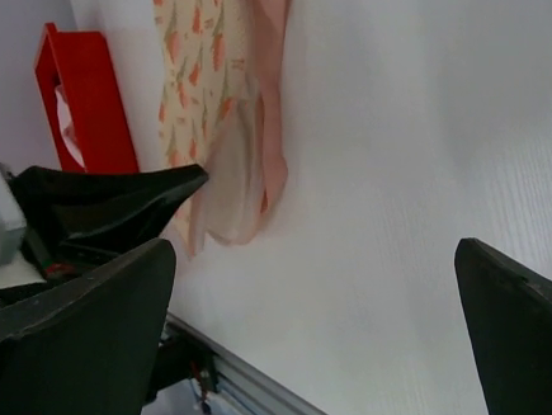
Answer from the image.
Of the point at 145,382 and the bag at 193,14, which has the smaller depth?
The point at 145,382.
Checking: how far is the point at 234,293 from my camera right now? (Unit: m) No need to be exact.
0.58 meters.
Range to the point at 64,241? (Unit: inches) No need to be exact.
12 inches.
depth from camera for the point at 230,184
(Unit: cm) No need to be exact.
40 centimeters.
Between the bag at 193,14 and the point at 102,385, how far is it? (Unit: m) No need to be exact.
0.35 meters.
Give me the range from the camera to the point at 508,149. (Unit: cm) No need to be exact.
22 centimeters.
